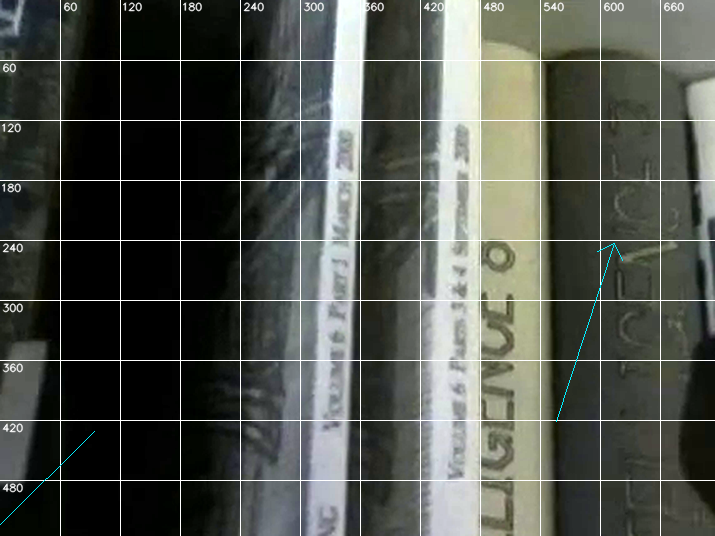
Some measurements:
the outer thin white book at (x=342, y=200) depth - 21 centimetres
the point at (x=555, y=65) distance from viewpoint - 33 centimetres
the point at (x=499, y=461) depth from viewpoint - 27 centimetres
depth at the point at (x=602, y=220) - 30 centimetres
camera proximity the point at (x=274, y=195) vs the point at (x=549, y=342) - The point at (x=274, y=195)
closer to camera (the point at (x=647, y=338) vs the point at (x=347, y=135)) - The point at (x=347, y=135)
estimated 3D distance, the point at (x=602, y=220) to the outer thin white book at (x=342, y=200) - 11 centimetres
